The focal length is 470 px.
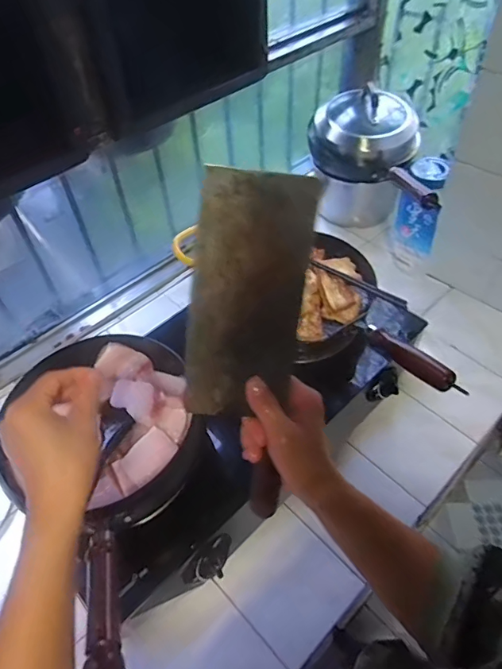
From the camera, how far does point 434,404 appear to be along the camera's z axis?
0.807 metres

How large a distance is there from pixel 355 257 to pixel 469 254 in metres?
0.234

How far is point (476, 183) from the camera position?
0.824 meters

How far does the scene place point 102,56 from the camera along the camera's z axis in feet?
2.255

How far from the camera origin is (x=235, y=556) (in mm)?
672

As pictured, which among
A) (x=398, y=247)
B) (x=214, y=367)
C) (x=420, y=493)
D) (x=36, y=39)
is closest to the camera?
(x=214, y=367)

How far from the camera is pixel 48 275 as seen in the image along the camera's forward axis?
91.2 cm

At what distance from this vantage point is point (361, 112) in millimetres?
991

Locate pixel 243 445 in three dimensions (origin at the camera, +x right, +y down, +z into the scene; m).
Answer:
(-0.007, 0.099, 0.416)

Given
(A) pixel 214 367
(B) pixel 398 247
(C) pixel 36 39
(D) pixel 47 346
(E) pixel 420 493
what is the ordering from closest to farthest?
(A) pixel 214 367, (C) pixel 36 39, (E) pixel 420 493, (D) pixel 47 346, (B) pixel 398 247

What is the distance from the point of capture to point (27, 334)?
35.64 inches

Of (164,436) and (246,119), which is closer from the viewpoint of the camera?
(164,436)

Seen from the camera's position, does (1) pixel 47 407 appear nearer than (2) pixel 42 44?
Yes

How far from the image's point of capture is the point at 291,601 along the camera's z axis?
0.645 metres

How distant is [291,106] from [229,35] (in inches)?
14.76

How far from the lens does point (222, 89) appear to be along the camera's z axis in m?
0.893

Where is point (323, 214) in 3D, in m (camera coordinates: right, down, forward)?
(0.175, -0.288, 1.124)

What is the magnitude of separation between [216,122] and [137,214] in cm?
27.2

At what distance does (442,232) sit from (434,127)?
1.153 ft

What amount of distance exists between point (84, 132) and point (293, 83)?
0.626m

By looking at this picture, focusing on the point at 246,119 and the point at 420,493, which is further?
the point at 246,119

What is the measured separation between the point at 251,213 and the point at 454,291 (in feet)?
2.485

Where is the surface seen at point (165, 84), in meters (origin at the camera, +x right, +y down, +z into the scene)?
(-0.159, -0.466, 0.869)
